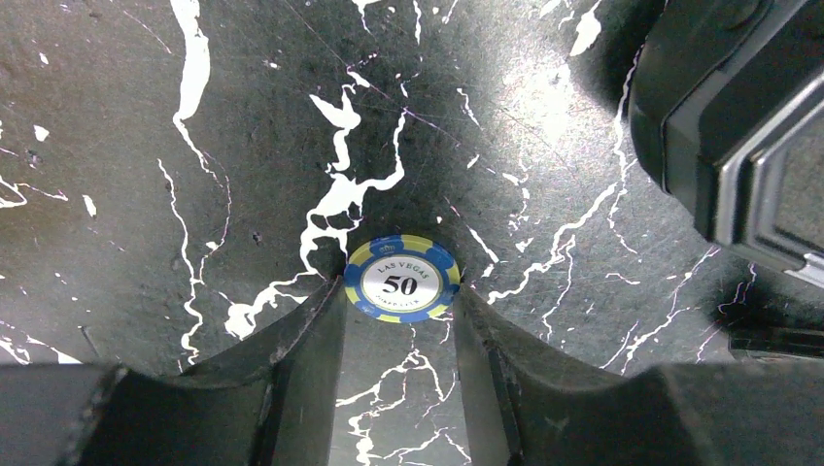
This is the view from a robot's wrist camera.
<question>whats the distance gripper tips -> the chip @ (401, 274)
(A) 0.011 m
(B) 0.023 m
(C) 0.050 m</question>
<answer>A</answer>
